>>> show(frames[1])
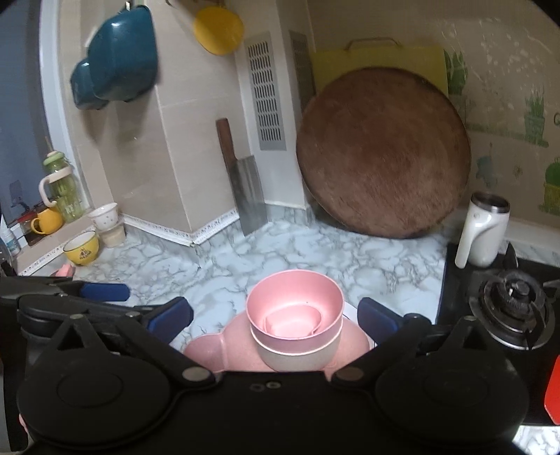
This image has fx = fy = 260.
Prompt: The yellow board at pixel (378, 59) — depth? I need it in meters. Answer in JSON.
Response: {"value_m": 0.451}

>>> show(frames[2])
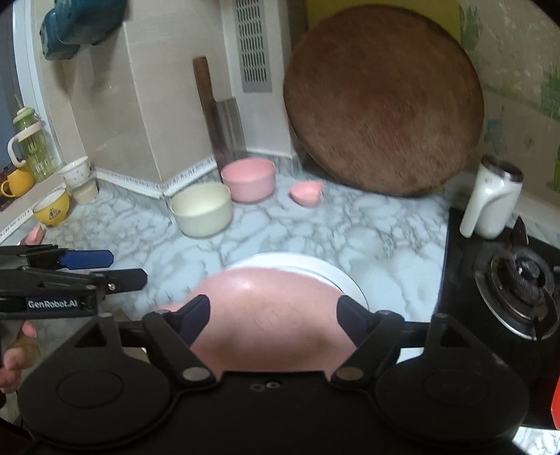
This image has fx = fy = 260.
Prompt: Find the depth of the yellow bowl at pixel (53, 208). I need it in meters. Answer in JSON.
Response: {"value_m": 0.525}

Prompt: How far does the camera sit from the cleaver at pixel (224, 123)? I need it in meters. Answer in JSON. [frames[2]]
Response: {"value_m": 0.533}

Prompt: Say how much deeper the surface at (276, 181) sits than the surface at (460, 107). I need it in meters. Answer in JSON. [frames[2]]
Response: {"value_m": 0.276}

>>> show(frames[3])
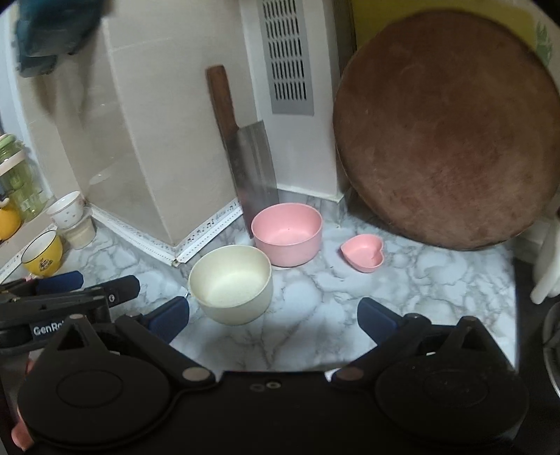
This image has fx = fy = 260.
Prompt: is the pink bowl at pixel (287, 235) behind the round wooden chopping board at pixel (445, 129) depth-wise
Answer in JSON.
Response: {"value": true}

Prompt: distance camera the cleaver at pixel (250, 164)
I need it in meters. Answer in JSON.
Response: {"value_m": 0.428}

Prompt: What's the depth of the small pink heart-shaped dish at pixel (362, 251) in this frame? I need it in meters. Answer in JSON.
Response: {"value_m": 0.407}

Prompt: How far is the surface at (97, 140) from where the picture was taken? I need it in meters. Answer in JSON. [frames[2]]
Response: {"value_m": 0.556}

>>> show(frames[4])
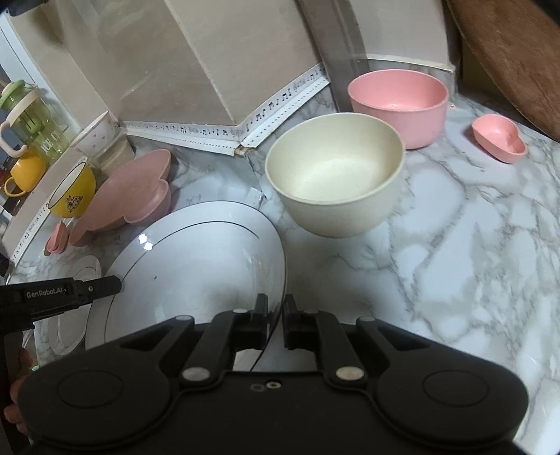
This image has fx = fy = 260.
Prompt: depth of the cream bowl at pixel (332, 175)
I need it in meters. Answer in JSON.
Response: {"value_m": 0.254}

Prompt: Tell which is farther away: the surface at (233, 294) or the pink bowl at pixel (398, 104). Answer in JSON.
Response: {"value": "pink bowl at pixel (398, 104)"}

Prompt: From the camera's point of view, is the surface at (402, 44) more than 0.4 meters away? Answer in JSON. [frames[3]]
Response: {"value": false}

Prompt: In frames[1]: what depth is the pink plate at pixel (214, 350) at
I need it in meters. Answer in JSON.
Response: {"value_m": 0.320}

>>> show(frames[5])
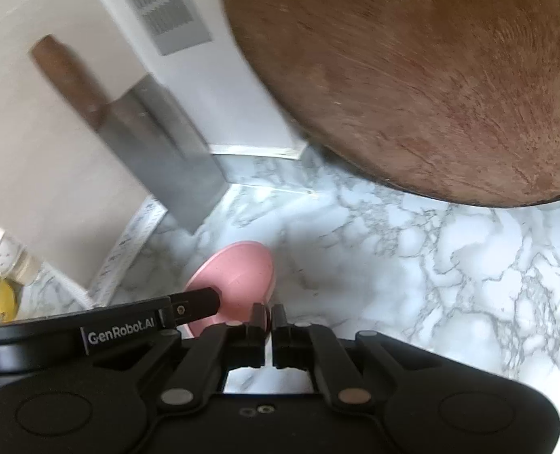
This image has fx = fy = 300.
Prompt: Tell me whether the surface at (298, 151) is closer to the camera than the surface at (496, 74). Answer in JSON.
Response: {"value": false}

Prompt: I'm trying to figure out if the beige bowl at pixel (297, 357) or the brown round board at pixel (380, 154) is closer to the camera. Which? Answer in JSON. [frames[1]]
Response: {"value": "beige bowl"}

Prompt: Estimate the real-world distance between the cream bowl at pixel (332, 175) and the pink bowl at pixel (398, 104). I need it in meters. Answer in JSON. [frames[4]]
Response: {"value_m": 0.145}

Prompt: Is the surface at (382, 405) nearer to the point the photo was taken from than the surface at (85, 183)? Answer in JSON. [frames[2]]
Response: {"value": true}

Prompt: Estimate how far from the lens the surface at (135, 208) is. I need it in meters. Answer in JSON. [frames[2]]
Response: {"value_m": 0.570}

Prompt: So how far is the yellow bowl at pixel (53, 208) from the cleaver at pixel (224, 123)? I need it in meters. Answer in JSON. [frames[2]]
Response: {"value_m": 0.530}

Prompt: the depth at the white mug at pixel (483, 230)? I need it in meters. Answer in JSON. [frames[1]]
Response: {"value_m": 0.361}

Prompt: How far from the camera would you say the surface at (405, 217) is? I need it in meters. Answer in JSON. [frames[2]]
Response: {"value_m": 0.449}

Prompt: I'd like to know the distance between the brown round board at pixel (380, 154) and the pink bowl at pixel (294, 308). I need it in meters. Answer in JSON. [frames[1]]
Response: {"value_m": 0.358}

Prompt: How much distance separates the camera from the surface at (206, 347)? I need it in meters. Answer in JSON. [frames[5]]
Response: {"value_m": 0.080}

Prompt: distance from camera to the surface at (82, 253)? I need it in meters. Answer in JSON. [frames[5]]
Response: {"value_m": 0.277}

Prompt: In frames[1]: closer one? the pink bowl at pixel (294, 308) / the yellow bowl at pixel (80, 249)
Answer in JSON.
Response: {"value": "pink bowl"}

